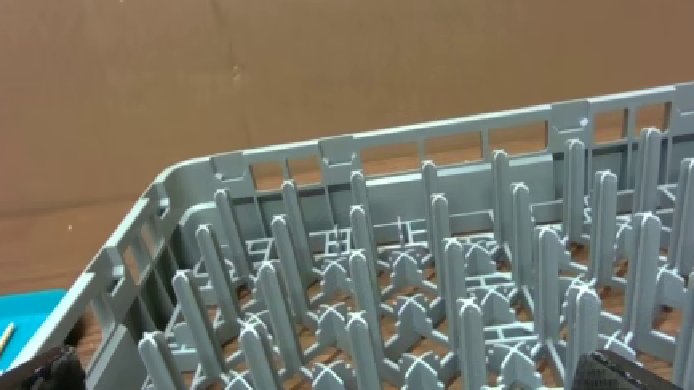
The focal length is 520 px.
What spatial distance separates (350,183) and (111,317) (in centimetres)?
20.5

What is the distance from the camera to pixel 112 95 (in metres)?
0.596

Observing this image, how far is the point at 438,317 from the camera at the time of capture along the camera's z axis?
0.363 metres

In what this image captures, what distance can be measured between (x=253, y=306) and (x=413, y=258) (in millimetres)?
134

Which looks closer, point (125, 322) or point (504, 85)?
point (125, 322)

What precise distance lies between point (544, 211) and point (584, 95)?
0.225m

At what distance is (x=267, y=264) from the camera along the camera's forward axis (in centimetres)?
30.0

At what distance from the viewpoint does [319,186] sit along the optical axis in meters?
0.443

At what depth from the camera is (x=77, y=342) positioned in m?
0.403

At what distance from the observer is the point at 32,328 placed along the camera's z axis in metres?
0.425

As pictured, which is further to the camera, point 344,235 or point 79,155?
point 79,155

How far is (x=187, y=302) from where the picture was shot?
0.318 metres

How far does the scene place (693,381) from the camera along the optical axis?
25.6 centimetres

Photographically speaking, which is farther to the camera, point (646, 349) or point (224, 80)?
point (224, 80)

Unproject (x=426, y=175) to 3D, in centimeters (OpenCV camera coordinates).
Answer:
(6.3, -1.6, 42.2)

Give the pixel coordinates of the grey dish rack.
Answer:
[462,301]

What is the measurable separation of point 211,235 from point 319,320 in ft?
0.323

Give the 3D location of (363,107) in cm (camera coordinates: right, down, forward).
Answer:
(1.9, -10.1, 60.1)
